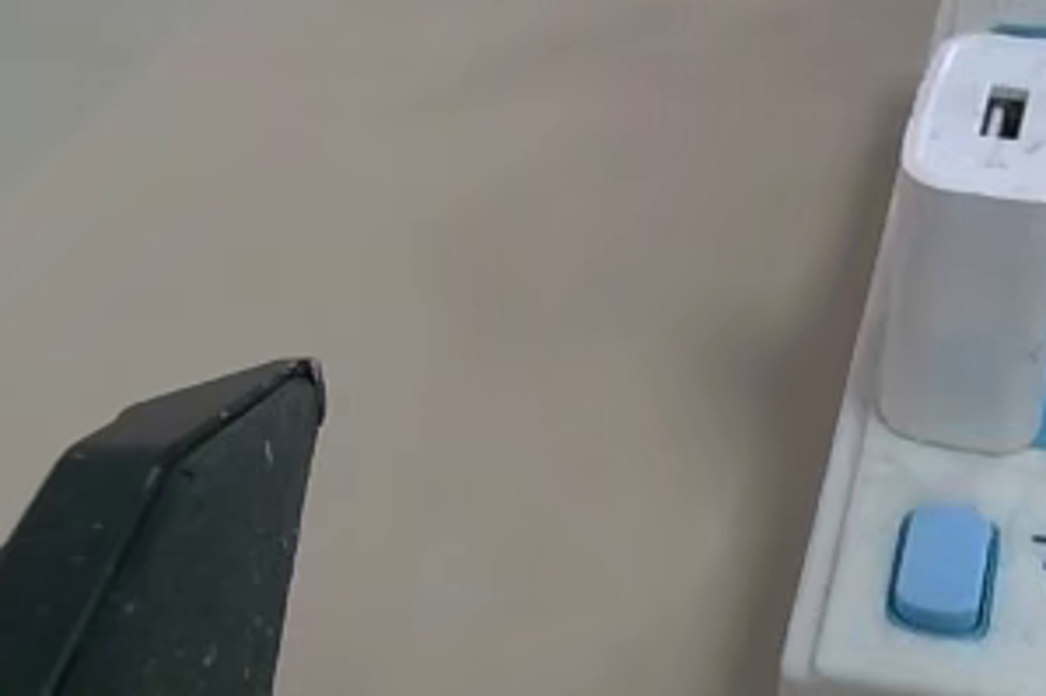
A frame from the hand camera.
Determine whether the small blue switch near x=942, y=571 is wider than 30 mm. -> no
How much distance separates the camera from the small blue switch near x=942, y=571, in mm? Leave out the unit. -> 166
What depth would a depth sensor at the camera report for the white charger near x=984, y=243, in mm? Leave out the unit. -> 162
